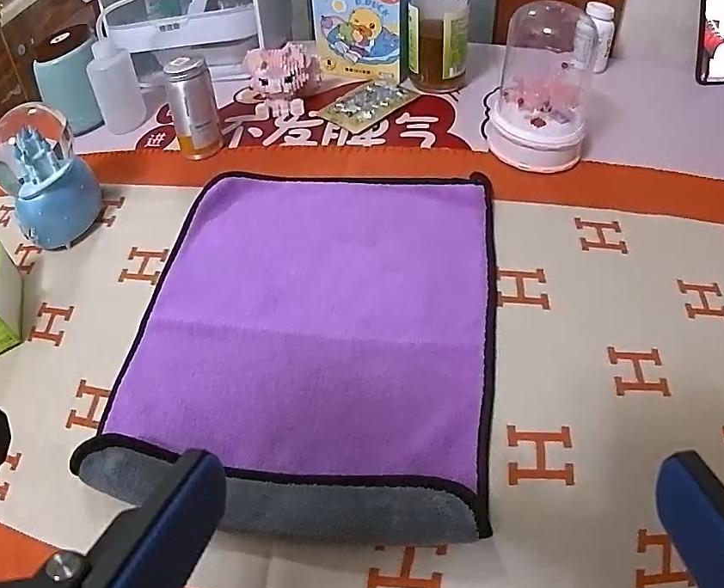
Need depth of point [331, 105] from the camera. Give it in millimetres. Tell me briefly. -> About 615 mm from the camera.
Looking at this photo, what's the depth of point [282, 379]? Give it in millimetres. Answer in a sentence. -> Point [282, 379] sits about 386 mm away.
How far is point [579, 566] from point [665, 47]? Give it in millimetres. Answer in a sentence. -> The distance is about 767 mm.
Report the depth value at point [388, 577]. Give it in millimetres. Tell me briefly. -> About 295 mm from the camera.
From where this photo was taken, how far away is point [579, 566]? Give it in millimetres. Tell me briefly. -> Somewhere near 283 mm.
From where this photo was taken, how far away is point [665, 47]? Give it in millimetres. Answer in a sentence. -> The camera is 667 mm from point [665, 47].
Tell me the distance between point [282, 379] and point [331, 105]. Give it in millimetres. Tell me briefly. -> Approximately 371 mm.
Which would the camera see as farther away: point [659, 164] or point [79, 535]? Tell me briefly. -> Point [659, 164], I'd say.
